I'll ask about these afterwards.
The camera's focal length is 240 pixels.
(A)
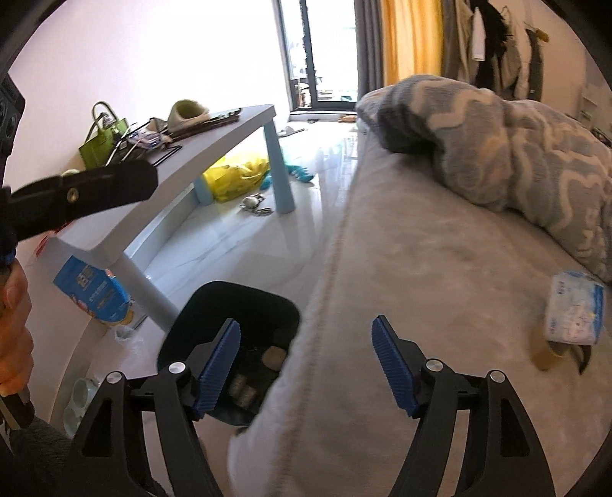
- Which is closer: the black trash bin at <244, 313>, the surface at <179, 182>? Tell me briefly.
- Closer: the surface at <179, 182>
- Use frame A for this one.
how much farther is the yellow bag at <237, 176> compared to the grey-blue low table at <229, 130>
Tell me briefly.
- Estimated 550 millimeters.
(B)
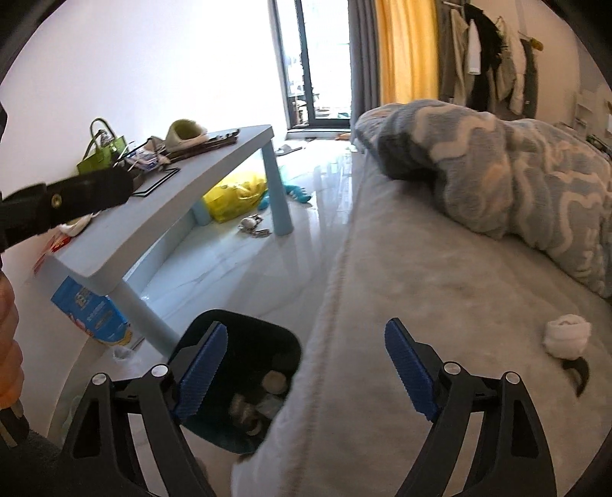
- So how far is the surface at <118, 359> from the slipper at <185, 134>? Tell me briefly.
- ~781 millimeters
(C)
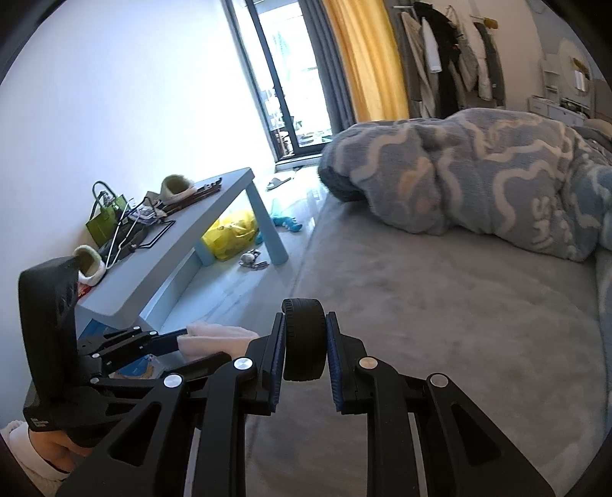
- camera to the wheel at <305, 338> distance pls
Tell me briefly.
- Its depth is about 109 millimeters.
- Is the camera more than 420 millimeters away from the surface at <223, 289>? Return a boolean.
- true
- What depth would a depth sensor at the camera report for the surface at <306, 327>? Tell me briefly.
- 111 millimeters or so.
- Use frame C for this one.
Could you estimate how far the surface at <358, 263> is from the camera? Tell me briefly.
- About 300 millimeters.
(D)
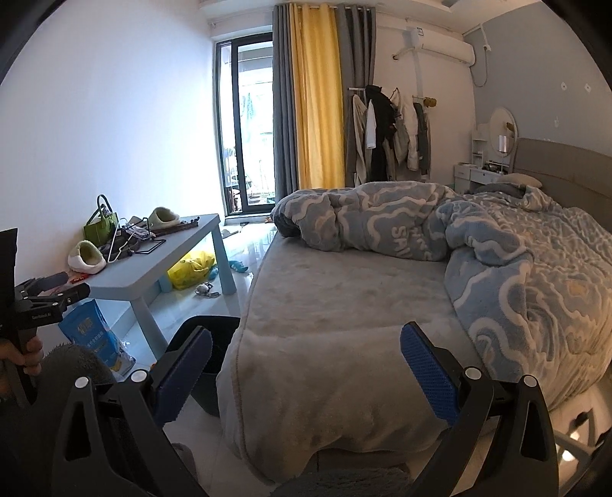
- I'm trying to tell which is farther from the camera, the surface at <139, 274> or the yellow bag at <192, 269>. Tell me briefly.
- Looks like the yellow bag at <192, 269>.
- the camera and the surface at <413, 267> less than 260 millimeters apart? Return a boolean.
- false
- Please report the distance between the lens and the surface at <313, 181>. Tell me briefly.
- Around 2149 millimeters.
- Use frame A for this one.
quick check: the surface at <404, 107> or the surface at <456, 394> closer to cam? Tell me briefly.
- Closer: the surface at <456, 394>
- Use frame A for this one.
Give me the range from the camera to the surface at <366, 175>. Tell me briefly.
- Depth: 332 millimeters.
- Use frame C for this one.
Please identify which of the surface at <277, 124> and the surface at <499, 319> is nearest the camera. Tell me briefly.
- the surface at <499, 319>
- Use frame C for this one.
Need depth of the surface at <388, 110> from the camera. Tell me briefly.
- About 1459 millimeters.
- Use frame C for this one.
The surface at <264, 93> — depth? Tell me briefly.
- Its depth is about 1889 millimeters.
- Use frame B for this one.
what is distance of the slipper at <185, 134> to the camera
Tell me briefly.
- Somewhere near 572 millimeters.
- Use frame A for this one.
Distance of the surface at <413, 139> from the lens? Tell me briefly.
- Approximately 278 millimeters.
